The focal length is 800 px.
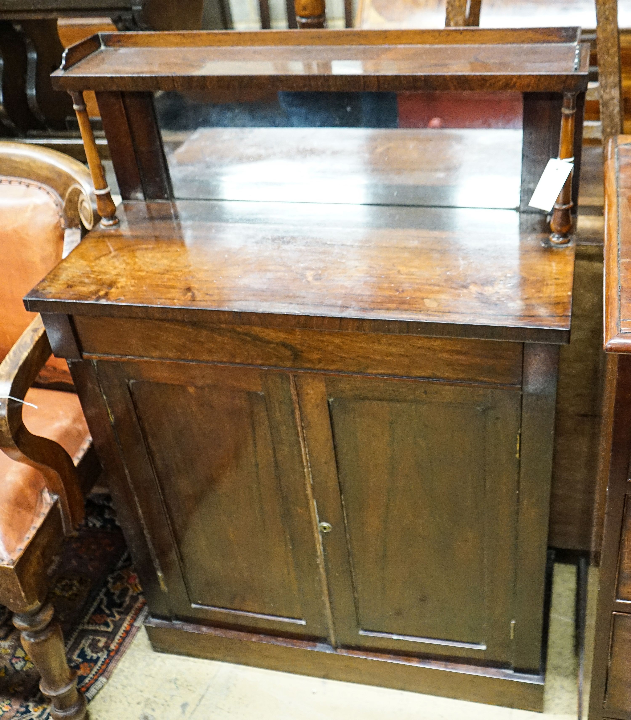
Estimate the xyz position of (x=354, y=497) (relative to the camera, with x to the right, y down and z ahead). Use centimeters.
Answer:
(8, 27, 160)

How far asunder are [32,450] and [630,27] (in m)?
1.92

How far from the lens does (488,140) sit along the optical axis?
1.59 metres

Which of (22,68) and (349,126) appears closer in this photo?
(349,126)

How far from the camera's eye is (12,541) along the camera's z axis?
5.25 feet

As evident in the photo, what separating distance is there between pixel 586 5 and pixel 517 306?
4.63 ft

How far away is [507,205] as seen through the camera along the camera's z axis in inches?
61.3

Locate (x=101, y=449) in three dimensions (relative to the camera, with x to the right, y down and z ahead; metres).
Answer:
(-0.45, 0.19, 1.69)

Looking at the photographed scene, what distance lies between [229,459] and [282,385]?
252mm

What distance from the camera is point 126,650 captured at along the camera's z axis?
6.68 ft

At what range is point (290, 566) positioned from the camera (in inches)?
69.8

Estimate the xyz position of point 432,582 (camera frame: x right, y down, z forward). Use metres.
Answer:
(0.25, 0.47, 1.69)

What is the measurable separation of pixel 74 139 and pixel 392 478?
1401 mm

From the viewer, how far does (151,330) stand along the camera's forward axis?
146 cm

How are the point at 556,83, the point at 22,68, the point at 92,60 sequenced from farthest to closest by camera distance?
the point at 22,68 > the point at 92,60 > the point at 556,83

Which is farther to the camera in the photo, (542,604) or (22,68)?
(22,68)

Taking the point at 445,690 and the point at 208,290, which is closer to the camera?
the point at 208,290

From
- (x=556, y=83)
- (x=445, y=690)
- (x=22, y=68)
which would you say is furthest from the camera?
(x=22, y=68)

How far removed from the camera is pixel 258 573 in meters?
1.82

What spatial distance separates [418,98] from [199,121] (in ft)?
1.49

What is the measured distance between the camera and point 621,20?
2242mm

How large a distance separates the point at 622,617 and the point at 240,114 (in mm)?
1184

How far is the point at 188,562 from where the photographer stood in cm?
185
